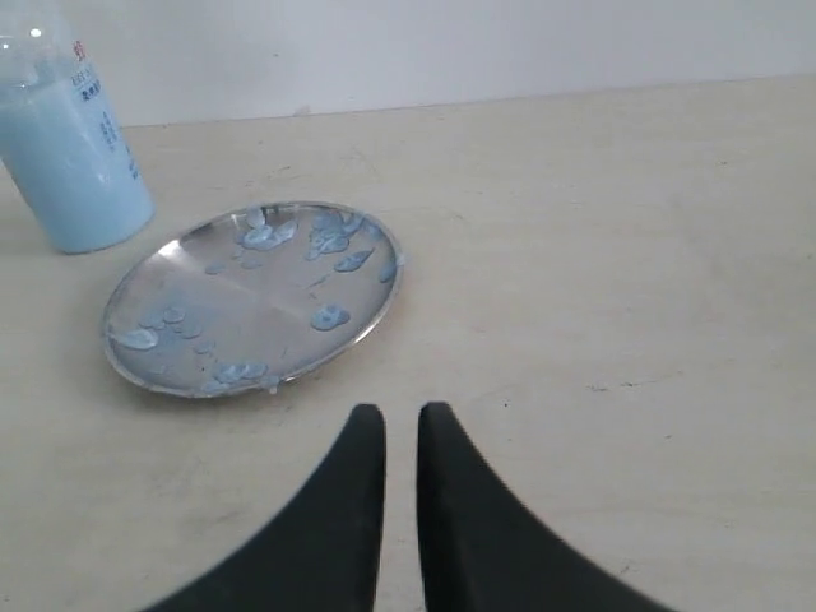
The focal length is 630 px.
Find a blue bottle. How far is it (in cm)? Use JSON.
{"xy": [70, 139], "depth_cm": 45.7}
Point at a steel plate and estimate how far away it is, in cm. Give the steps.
Position in the image: (254, 296)
Endpoints: (120, 374), (383, 225)
Span in the image = sqrt((383 - 120)**2 + (374 - 225)**2) = 302 px
True span ~ 19.7 cm
Depth = focal length * true span / span in the image = 630 * 19.7 / 302 = 41.1 cm
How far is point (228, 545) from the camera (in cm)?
28.8
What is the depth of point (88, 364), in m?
0.401
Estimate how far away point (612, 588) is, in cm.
6.3
